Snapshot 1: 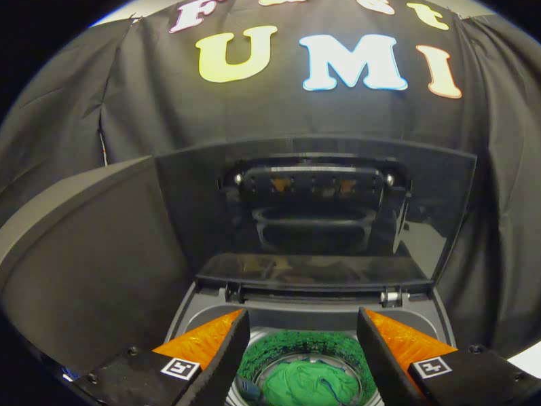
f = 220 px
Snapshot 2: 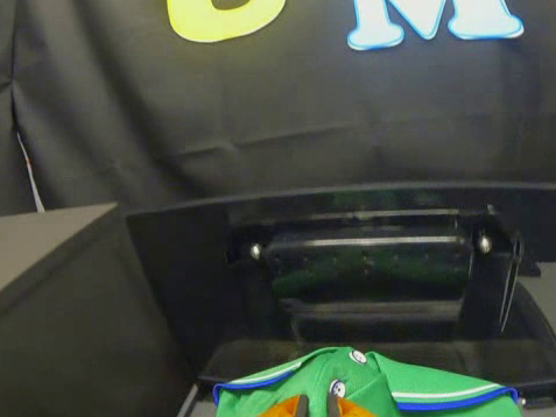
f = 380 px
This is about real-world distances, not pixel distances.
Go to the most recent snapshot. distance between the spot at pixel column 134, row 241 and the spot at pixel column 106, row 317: 8.3 centimetres
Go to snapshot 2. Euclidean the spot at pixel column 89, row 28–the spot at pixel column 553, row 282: 111.3 centimetres
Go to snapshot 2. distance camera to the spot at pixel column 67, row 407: 22.6 centimetres
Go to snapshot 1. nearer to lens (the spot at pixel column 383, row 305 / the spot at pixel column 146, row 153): the spot at pixel column 383, row 305
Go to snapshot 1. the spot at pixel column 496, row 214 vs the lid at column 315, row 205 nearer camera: the lid at column 315, row 205
